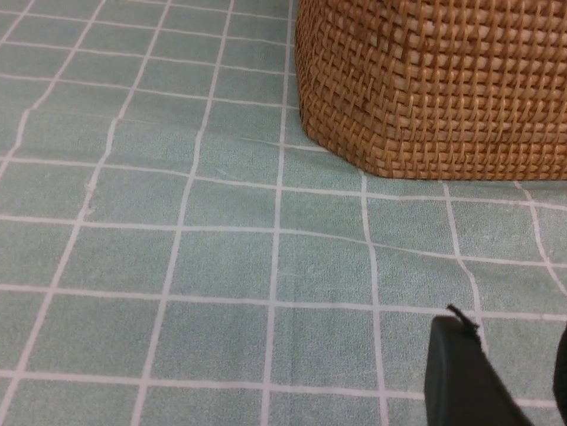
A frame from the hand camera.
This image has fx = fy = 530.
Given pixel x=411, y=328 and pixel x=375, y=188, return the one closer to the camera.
pixel x=411, y=328
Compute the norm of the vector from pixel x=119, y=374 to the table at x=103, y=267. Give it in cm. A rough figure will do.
approximately 5 cm
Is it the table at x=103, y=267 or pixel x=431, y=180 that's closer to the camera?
the table at x=103, y=267
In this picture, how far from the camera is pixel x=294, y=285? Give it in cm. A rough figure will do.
approximately 24 cm
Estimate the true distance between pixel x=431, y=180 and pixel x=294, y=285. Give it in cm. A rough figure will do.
approximately 11 cm
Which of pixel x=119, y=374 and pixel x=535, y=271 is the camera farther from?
pixel x=535, y=271
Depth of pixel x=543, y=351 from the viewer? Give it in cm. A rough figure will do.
approximately 23 cm
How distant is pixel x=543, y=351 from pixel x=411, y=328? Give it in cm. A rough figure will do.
approximately 6 cm
